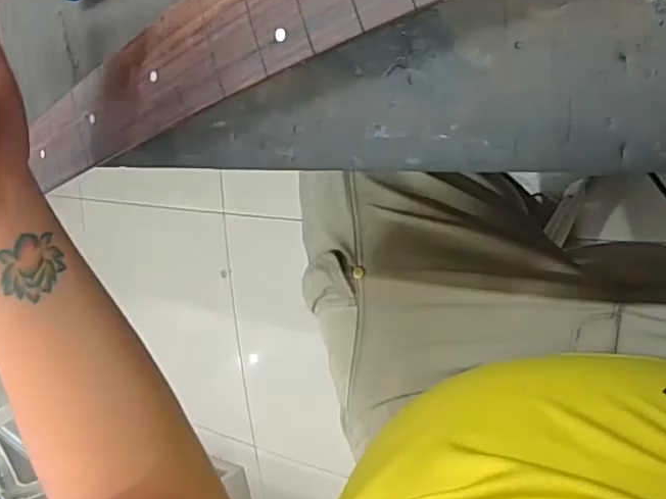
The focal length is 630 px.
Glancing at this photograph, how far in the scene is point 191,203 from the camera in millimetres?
1430

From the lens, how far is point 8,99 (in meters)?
0.302

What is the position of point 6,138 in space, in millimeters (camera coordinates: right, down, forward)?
(-173, -51, 294)

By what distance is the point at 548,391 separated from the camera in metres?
0.345

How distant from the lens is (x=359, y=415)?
52.0cm

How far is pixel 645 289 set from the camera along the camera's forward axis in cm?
42.9

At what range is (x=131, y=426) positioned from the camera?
1.146 feet

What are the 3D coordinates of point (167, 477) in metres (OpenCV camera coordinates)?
(-0.105, 0.143, 0.365)

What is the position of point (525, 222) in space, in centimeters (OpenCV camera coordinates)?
(15.3, -2.0, 48.8)

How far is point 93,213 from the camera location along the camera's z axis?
5.344 feet

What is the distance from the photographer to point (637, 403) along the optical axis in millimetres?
308

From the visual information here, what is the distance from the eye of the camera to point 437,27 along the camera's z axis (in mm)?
224
